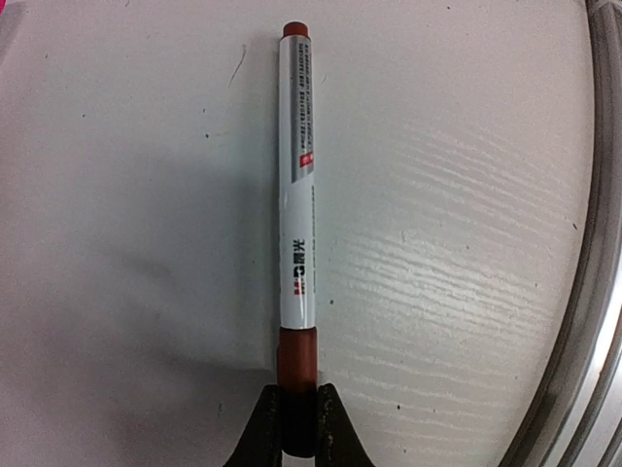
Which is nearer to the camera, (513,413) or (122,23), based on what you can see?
(513,413)

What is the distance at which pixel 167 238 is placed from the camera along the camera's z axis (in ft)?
0.350

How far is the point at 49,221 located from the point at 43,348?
0.182 ft

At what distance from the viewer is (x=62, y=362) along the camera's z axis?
0.105 meters

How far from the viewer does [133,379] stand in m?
0.103

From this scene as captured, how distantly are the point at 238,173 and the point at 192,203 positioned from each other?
0.061ft

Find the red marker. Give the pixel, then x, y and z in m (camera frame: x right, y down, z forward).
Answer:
[296, 195], at (-0.002, -0.009, 0.090)

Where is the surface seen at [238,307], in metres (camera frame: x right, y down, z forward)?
(-0.021, 0.026, 0.103)

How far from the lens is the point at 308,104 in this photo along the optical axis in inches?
3.87

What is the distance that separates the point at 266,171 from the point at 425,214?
54mm

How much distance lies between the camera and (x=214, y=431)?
3.93 inches

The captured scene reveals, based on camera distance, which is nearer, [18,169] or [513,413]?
[513,413]

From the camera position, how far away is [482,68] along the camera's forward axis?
106 millimetres

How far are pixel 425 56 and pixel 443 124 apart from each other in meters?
0.028

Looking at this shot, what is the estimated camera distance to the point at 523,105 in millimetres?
104

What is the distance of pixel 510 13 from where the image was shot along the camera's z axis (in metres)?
0.108

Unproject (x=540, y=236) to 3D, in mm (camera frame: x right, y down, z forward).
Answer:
(87, 3, 100)
